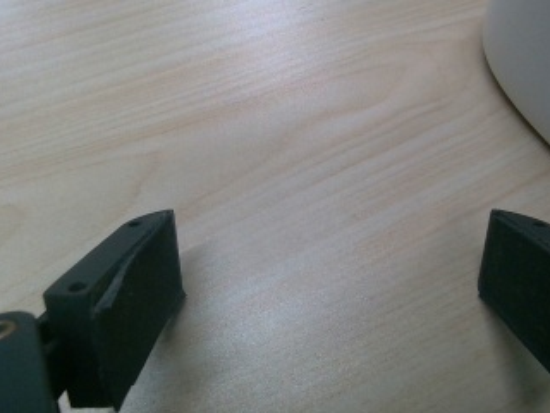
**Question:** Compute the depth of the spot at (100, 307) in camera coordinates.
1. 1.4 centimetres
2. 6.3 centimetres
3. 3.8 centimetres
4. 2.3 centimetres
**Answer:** 2. 6.3 centimetres

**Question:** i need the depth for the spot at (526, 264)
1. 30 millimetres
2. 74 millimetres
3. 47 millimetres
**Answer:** 2. 74 millimetres

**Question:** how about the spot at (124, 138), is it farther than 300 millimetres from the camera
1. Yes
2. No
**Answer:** 2. No

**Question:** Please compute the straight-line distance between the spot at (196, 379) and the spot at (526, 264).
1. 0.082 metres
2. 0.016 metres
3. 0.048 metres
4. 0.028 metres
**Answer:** 1. 0.082 metres

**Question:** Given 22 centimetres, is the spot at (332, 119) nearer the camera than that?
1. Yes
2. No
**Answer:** 1. Yes

